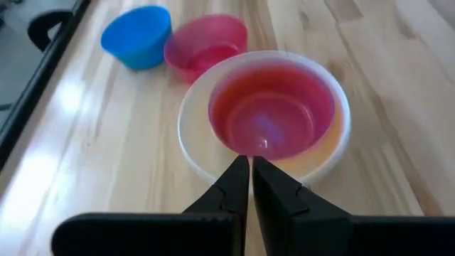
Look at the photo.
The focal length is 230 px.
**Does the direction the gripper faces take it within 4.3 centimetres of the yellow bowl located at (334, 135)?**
no

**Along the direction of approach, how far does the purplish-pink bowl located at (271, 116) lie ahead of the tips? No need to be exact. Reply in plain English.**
That'd be 16 centimetres.

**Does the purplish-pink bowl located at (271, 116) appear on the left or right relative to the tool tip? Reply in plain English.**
The purplish-pink bowl located at (271, 116)? right.

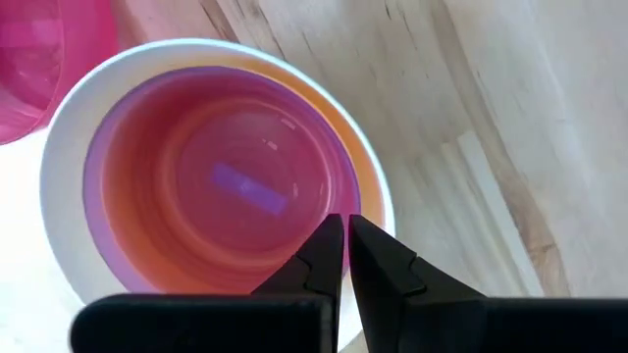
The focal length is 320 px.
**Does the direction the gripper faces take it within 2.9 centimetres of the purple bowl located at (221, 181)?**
no

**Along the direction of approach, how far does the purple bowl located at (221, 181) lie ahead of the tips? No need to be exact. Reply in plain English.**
That'd be 7 centimetres.

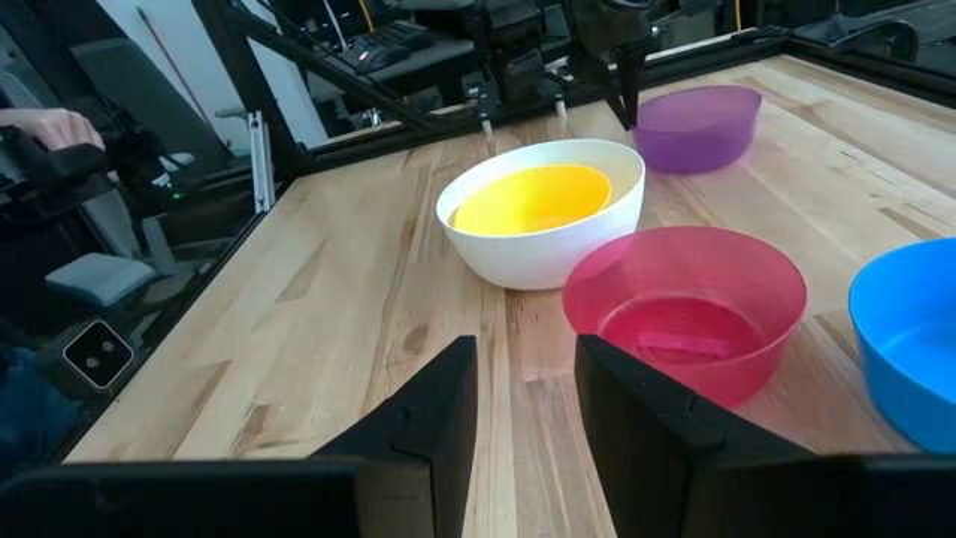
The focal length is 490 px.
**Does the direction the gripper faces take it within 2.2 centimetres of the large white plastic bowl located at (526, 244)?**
no

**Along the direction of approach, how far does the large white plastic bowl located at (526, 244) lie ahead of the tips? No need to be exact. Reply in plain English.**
That'd be 20 centimetres.

